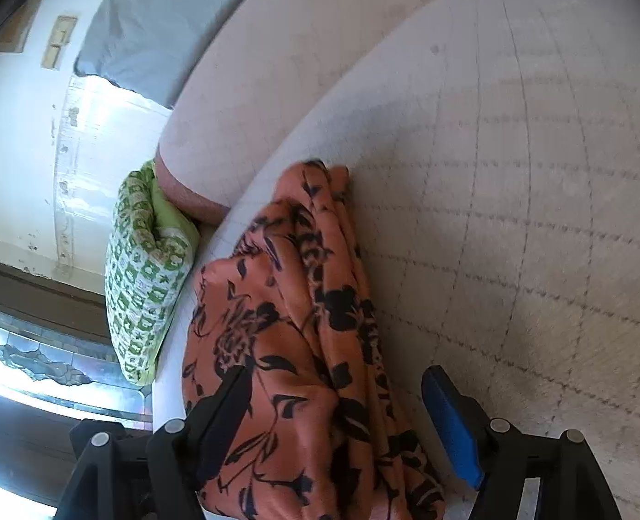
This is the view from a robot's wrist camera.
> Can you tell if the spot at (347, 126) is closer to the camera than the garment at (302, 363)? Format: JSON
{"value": false}
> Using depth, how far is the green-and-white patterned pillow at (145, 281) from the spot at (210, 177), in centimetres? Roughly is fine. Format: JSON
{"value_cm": 25}
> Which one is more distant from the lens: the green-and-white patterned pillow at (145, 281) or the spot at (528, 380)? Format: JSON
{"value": "green-and-white patterned pillow at (145, 281)"}
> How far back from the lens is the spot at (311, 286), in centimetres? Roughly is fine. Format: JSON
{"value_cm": 15}
